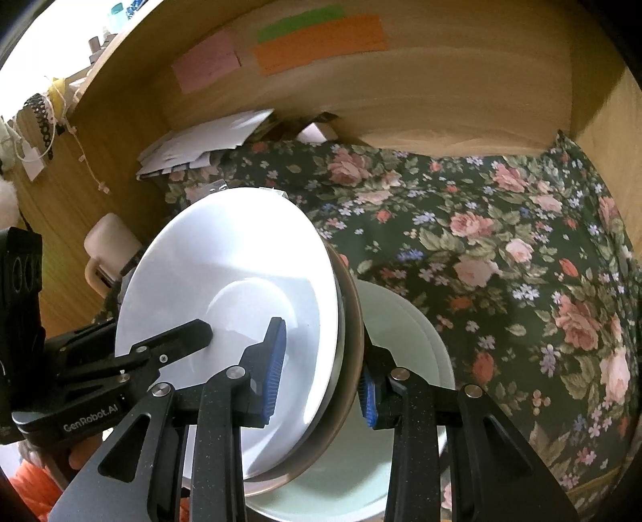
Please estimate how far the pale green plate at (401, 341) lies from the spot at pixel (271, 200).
Looks like 12.5 centimetres.
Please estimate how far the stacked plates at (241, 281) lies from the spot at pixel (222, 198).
Looks like 5.3 centimetres.
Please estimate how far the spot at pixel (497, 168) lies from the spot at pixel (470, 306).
Looks like 28.0 centimetres.
